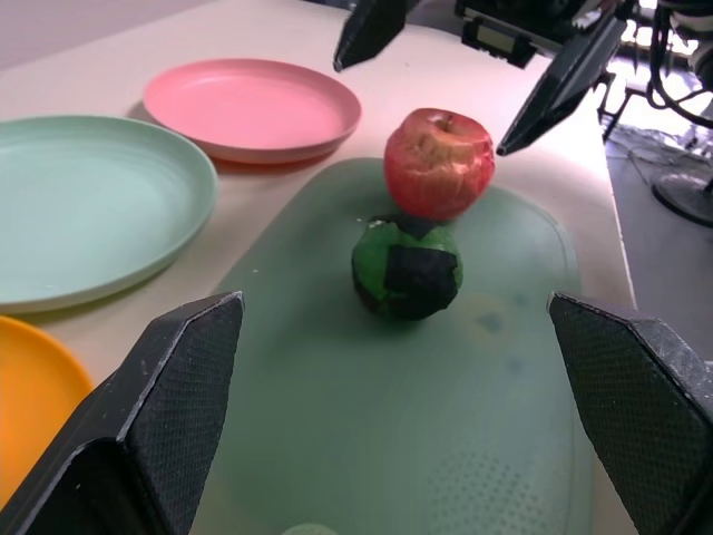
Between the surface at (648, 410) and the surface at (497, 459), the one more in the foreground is the surface at (648, 410).
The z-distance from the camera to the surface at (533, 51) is 209 millimeters.
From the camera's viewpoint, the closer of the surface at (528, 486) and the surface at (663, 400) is the surface at (663, 400).
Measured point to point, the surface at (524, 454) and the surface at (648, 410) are 150 millimeters apart.
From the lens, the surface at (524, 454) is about 201 millimeters away.
